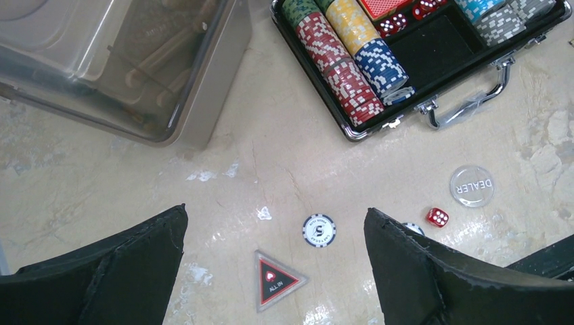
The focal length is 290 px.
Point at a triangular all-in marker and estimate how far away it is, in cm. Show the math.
Pixel: (279, 280)
Edges: (257, 281), (307, 279)
Size in pixels = √((307 - 257)² + (281 - 279)²) = 50 px
True size ≈ 6.0 cm
Distance from the camera = focal length × true size / size in pixels = 290 × 6.0 / 50 = 34.8 cm
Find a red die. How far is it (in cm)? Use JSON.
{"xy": [437, 217], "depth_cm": 33.3}
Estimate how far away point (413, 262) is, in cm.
9.0
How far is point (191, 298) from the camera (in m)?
0.36
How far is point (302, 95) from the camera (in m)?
0.38
